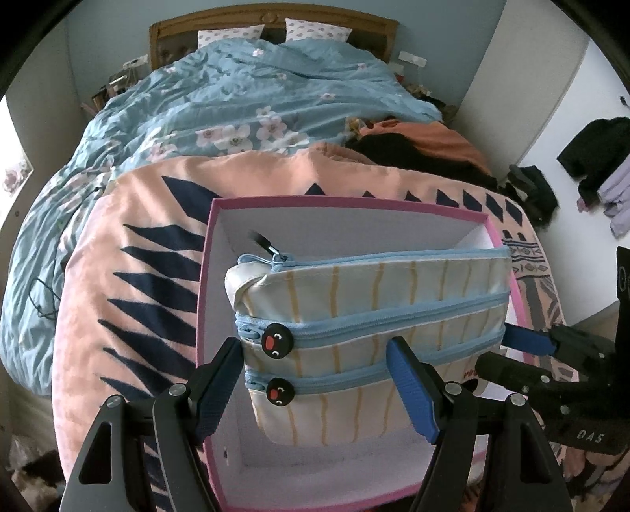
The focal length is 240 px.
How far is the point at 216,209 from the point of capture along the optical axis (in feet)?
0.590

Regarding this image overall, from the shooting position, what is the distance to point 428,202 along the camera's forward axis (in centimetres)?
36.6

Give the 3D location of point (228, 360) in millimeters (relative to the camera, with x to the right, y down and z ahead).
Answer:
(-37, 36, 95)

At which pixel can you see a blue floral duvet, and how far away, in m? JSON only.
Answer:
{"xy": [221, 102], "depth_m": 0.545}

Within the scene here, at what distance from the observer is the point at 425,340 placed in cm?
13.1

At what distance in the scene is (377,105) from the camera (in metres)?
0.695

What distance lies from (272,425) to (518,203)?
1583mm

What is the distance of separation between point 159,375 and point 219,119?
0.618 meters

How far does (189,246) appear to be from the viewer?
26.4 centimetres

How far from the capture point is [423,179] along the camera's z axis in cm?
39.2

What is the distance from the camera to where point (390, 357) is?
0.373 feet

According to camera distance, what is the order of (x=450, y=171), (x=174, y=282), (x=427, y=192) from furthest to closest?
(x=450, y=171)
(x=427, y=192)
(x=174, y=282)

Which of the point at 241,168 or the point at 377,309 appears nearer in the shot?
the point at 377,309

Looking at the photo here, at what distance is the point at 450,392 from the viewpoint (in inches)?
2.71

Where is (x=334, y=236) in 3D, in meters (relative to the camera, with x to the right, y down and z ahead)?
(0.018, -0.041, 0.243)

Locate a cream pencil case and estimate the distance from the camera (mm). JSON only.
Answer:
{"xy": [370, 315], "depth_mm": 122}

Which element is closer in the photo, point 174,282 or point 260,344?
point 260,344

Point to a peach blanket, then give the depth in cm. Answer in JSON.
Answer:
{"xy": [130, 315], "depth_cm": 21.9}

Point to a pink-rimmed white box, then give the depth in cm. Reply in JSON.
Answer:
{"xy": [205, 299], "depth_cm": 15.2}

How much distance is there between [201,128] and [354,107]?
1.404 feet

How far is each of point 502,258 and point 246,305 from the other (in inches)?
6.73
